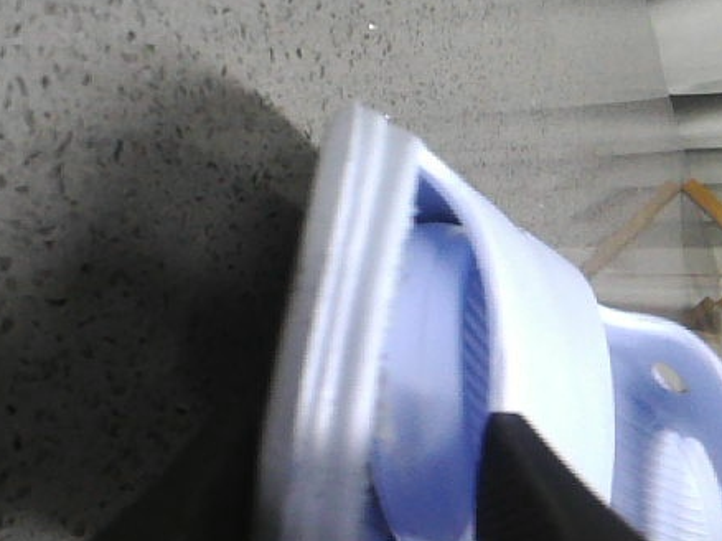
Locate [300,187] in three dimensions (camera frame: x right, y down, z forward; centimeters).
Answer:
(-1.5, -2.1, 20.8)

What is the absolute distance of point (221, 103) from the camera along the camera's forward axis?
0.584 feet

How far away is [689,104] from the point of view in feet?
2.920

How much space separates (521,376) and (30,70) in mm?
94

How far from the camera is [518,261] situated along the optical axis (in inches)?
5.74

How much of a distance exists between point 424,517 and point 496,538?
0.041 m

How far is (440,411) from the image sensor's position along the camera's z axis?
5.96 inches

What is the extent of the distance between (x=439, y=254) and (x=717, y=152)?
924 millimetres

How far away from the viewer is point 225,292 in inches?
7.13

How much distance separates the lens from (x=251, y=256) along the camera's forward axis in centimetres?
19.0

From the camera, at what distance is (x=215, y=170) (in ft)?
0.581

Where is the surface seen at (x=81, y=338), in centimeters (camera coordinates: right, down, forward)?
(-4.9, 1.2, 14.5)

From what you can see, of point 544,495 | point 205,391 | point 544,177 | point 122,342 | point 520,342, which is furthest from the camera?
point 544,177

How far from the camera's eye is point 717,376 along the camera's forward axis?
0.207m

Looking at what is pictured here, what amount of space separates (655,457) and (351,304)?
0.129 m

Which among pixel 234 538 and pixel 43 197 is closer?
pixel 234 538

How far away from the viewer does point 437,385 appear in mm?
153

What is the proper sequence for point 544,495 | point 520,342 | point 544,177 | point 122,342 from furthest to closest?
point 544,177 > point 122,342 > point 520,342 > point 544,495

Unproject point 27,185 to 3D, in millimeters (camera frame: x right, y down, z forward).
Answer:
(-55, -14, 134)

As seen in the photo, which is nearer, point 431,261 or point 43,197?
point 43,197

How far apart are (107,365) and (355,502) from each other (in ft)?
0.224

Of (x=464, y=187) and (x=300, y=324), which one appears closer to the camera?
(x=300, y=324)

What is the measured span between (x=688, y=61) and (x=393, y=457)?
72.6cm
